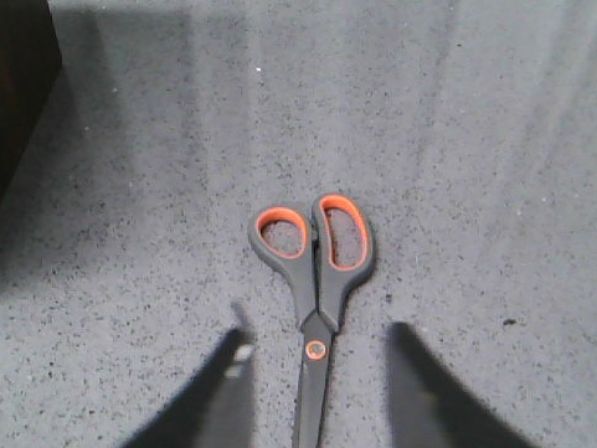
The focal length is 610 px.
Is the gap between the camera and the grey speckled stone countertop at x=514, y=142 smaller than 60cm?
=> Yes
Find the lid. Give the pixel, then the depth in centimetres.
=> Not in the image
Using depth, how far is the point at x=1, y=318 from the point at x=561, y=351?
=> 30.3cm
